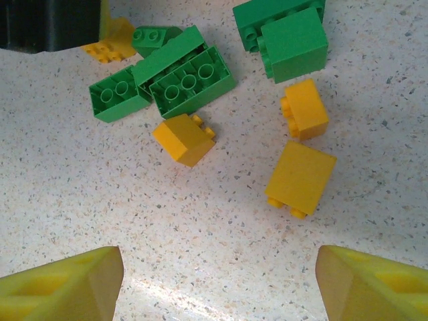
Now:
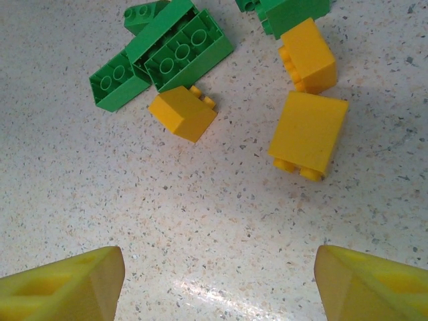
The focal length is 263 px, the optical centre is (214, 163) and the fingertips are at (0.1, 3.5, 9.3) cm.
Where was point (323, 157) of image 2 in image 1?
[311, 202]
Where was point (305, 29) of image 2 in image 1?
[306, 87]
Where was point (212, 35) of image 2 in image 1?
[219, 71]
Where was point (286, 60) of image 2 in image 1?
[286, 109]
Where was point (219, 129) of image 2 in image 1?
[215, 157]
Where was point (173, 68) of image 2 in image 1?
[178, 96]
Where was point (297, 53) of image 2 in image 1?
[298, 107]
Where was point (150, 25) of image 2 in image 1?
[159, 51]
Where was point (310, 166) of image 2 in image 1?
[299, 209]
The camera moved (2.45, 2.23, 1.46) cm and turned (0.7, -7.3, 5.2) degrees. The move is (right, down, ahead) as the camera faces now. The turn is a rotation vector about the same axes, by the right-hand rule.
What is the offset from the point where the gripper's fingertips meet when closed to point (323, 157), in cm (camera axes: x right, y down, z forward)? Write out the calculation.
Match in image 1: (311, 202)
Lens distortion: small
With the camera's turn undone = (311, 202) rotated by (-0.7, 7.3, -5.2) degrees = (355, 197)
Shift in y = 197 - 157 = 40 px
Pixels from centre = 197 - 163 = 34 px
Depth = (focal length * move down - pixels from centre * move ahead) / shift = (263 * 2.23 - 34 * 1.46) / 40 = (586.49 - 49.64) / 40 = 536.85 / 40 = 13.4 cm
Right of the camera = (x - centre x) * depth / focal length = (323 - 214) * 13.4 / 263 = 5.6 cm
Down from the camera = (y - centre y) * depth / focal length = (157 - 163) * 13.4 / 263 = -0.3 cm
From the fingertips = (right, down, depth) - fingertips = (5.6, -0.3, 13.4) - (0.1, 3.5, 9.3) = (5.5, -3.8, 4.1) cm
Between the fingers? no
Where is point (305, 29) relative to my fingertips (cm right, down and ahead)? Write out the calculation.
Match in image 1: (306, 87)
Lens distortion: small
With the camera's turn undone = (306, 87) rotated by (-0.7, 7.3, -5.2) degrees = (337, 77)
Shift in y = 77 - 29 = 48 px
Pixels from centre = 77 - 163 = -86 px
Depth = (focal length * move down - pixels from centre * move ahead) / shift = (263 * 2.23 - (-86) * 1.46) / 48 = (586.49 - (-125.56)) / 48 = 712.05 / 48 = 14.8 cm
Right of the camera = (x - centre x) * depth / focal length = (305 - 214) * 14.8 / 263 = 5.1 cm
Down from the camera = (y - centre y) * depth / focal length = (29 - 163) * 14.8 / 263 = -7.5 cm
From the fingertips = (right, down, depth) - fingertips = (5.1, -7.5, 14.8) - (0.1, 3.5, 9.3) = (5.0, -11.0, 5.5) cm
Between the fingers? no
